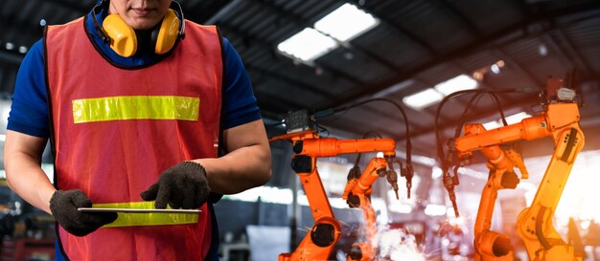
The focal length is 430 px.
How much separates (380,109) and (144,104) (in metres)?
8.23

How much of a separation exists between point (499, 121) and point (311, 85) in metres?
3.62

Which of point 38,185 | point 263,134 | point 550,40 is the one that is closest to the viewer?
point 38,185

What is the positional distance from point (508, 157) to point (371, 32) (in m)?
3.46

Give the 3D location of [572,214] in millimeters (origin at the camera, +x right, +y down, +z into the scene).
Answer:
(3950, 1222, 6270)

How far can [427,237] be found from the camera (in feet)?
27.2

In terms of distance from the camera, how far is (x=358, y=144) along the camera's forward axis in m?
4.09

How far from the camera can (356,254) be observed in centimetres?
403

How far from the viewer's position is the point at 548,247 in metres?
3.19

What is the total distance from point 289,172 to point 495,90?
6830 mm

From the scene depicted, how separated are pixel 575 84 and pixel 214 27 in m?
3.42

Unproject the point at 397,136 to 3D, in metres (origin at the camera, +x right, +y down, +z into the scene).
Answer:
(2.21, 0.13, 9.84)

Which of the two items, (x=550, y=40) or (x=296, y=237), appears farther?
(x=296, y=237)

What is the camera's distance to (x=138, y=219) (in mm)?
883

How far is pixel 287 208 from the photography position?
34.8 ft

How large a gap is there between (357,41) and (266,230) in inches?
170

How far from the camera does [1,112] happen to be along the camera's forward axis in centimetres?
585

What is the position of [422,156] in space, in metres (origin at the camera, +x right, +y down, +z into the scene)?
(2.75, 0.58, 9.74)

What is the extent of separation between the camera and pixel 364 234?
15.9 feet

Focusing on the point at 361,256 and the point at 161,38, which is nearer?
the point at 161,38

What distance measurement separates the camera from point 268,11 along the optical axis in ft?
19.3

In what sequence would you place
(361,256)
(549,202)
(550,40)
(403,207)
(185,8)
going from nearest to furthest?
(549,202), (361,256), (185,8), (550,40), (403,207)

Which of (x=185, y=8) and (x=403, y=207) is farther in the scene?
(x=403, y=207)
